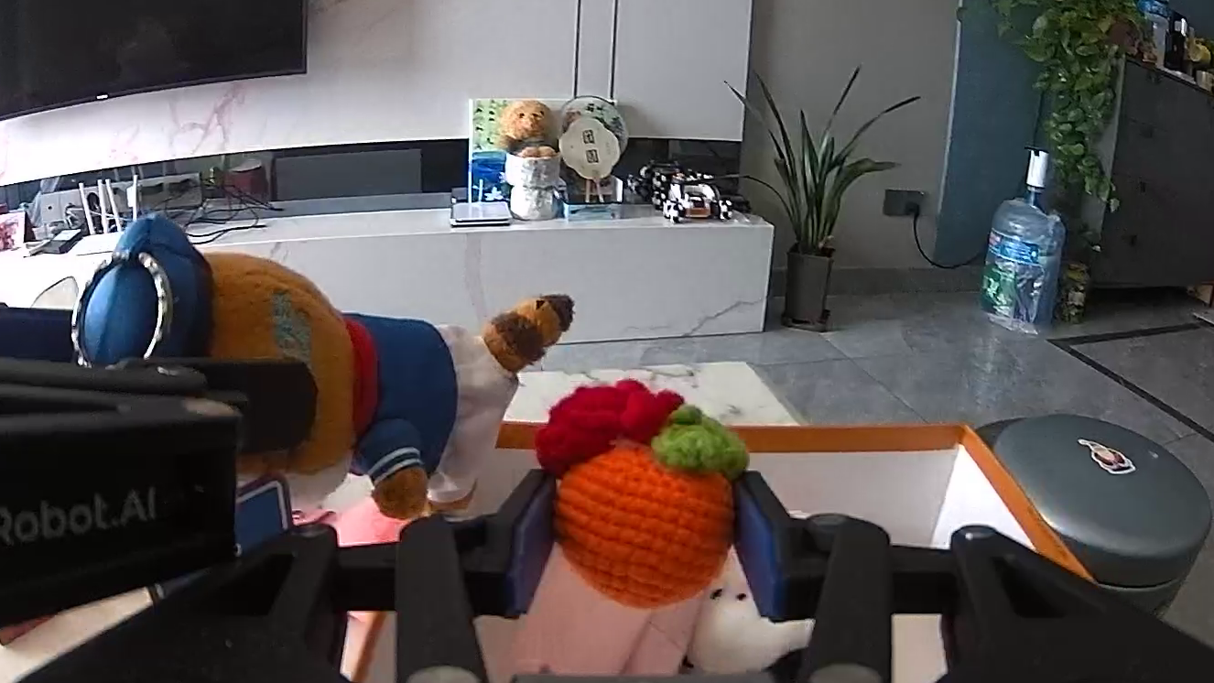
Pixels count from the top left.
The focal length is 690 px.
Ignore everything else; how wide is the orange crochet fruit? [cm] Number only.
3.2
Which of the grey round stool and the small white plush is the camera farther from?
grey round stool
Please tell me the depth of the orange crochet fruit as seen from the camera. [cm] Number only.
11.5
